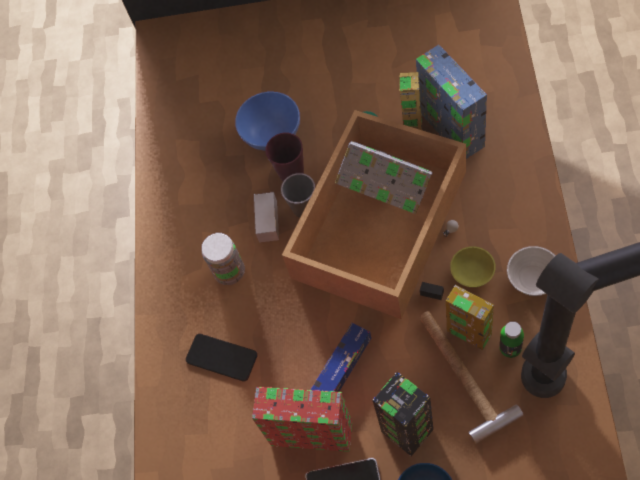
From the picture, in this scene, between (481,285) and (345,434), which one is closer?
(345,434)

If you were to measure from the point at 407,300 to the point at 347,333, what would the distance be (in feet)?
0.483

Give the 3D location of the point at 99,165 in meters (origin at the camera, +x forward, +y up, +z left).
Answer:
(3.323, 0.255, 0.754)

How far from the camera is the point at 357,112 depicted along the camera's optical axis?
7.041ft

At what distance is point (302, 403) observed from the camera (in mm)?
1784

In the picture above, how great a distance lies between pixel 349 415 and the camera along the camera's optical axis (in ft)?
6.271

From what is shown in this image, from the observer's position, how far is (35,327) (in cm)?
308.0

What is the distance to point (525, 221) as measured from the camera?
210.7cm

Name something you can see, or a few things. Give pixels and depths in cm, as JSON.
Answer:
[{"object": "block", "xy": [266, 217], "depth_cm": 214.6}, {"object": "box", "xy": [469, 317], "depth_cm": 187.6}]

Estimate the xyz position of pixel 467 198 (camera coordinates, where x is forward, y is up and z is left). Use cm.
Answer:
(215.1, 9.2, -32.6)

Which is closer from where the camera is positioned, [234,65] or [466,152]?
[466,152]

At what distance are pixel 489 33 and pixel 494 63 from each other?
0.293 feet

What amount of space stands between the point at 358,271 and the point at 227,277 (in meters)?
0.283

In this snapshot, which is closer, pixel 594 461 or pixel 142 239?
pixel 594 461

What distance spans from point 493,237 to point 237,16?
88.9cm

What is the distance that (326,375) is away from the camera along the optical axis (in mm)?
1970

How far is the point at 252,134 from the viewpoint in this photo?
228.9 cm

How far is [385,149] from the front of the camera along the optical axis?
2.222 m
